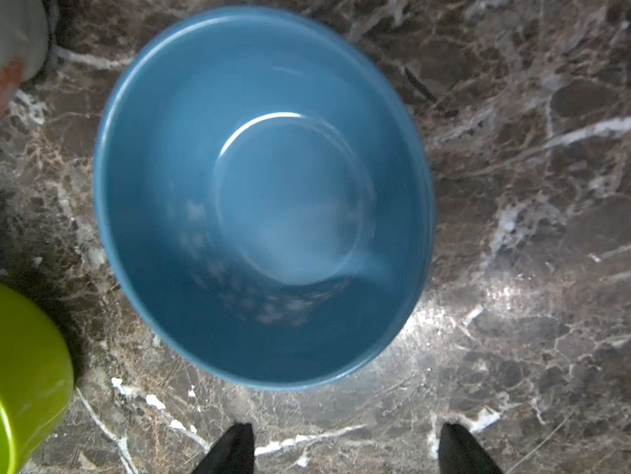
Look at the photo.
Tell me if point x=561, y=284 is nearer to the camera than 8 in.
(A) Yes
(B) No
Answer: (A)
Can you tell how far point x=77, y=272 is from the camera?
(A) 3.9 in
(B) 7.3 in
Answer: (B)
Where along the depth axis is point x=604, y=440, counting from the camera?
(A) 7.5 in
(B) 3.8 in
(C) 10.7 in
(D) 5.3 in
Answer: (D)
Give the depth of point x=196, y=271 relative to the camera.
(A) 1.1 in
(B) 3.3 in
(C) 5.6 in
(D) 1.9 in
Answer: (C)
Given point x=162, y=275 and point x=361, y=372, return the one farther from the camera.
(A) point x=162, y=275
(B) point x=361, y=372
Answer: (B)
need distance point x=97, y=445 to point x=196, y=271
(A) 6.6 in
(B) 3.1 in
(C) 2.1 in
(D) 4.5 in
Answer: (A)
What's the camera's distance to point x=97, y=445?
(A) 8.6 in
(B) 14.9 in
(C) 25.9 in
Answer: (A)
